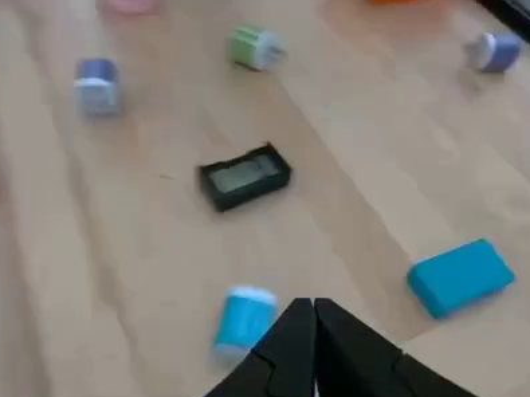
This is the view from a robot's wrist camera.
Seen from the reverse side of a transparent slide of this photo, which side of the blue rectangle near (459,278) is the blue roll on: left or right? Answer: right
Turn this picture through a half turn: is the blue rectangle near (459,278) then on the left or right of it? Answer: left
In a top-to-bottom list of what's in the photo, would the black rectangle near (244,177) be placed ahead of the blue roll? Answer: yes
